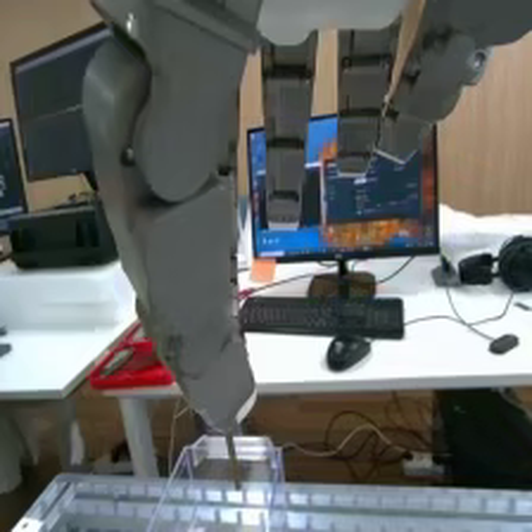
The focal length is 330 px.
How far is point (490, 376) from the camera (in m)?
0.589
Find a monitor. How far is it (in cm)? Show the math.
Pixel: (390, 210)
Edges: (249, 191), (436, 185)
Size in the image = √((436 - 249)² + (191 - 185)²) = 187 px
True size ≈ 54.0 cm
Depth = focal length × true size / size in the image = 330 × 54.0 / 187 = 95.3 cm
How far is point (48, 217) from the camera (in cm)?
103.6
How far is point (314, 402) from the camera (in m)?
1.843
